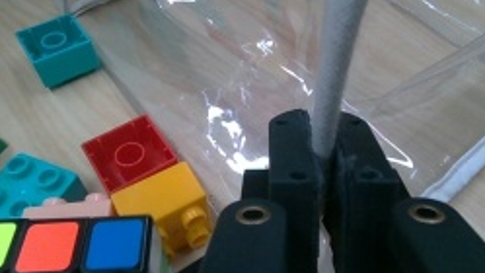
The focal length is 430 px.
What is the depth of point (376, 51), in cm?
27.0
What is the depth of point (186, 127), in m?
0.223
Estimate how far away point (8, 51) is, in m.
0.259
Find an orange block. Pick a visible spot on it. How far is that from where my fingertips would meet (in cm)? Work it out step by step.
Where the fingertips would meet: pixel (313, 140), depth ≈ 11.2 cm
Orange block: pixel (166, 197), depth ≈ 15.7 cm
Ahead = object depth − fingertip depth = 15.7 − 11.2 = 4.5 cm
Right of the fingertips ≈ -5.1 cm
Down from the fingertips ≈ 2.4 cm
Total distance = √(ahead² + right² + down²) = √(4.5² + (-5.1)² + 2.4²) = 7.2 cm
